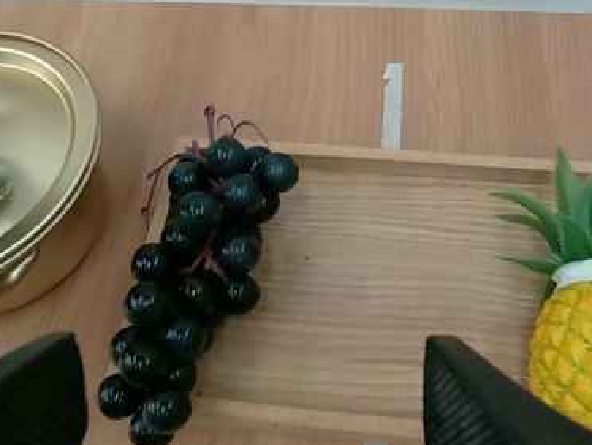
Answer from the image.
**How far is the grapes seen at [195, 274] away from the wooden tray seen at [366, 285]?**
9.3 centimetres

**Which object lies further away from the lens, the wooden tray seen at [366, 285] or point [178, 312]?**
the wooden tray seen at [366, 285]

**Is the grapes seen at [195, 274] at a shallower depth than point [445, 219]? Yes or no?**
yes

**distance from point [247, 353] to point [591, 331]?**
16.4 centimetres

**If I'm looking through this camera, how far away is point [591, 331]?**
25.3 centimetres

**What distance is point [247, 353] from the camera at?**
32.1 centimetres

